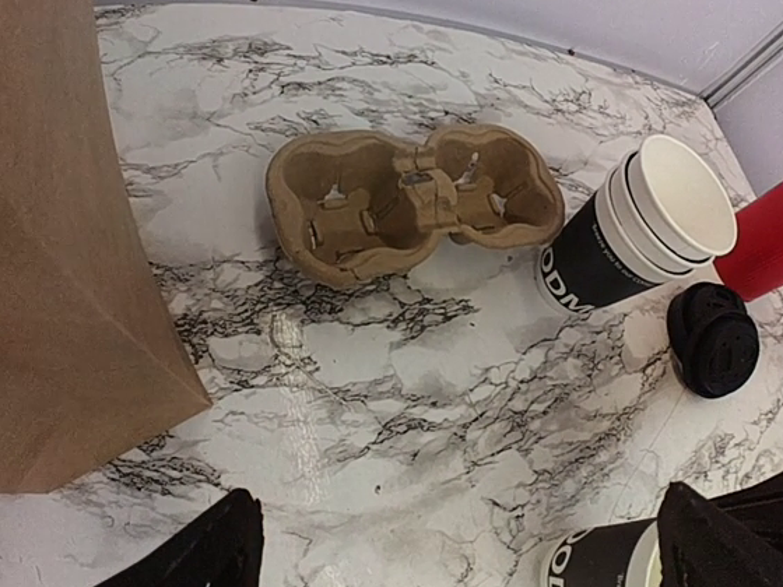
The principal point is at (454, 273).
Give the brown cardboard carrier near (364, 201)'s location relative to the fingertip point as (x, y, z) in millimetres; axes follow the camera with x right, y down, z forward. (-66, -104, 239)
